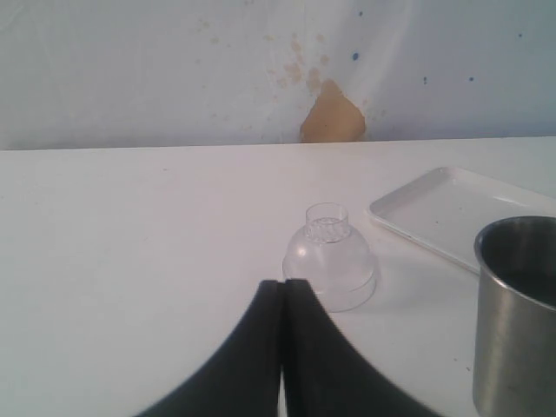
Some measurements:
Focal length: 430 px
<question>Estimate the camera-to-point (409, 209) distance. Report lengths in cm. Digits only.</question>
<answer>52.4</answer>
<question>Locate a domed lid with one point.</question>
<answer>(330, 265)</answer>
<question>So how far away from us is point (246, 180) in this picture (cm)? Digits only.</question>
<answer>63.5</answer>
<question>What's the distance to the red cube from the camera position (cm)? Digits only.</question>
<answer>not in the image</answer>
